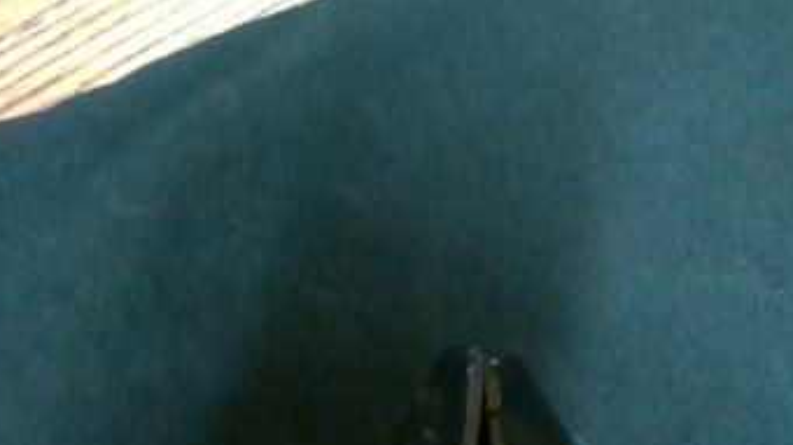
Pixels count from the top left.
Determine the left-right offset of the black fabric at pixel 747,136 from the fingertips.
1.9 in to the right.
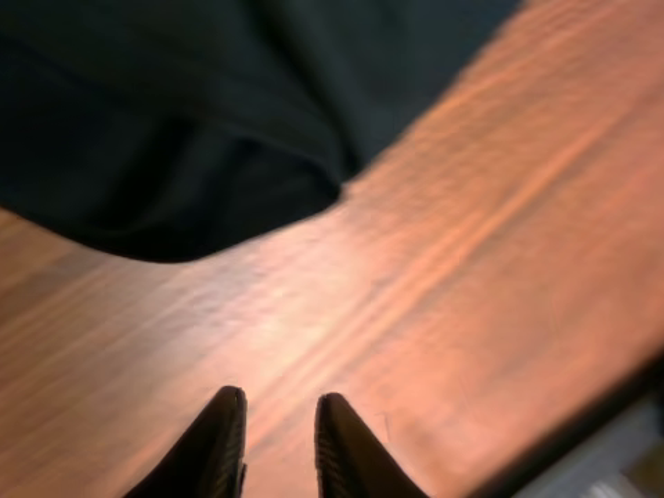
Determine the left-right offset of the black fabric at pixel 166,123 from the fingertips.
1.4 in to the left.
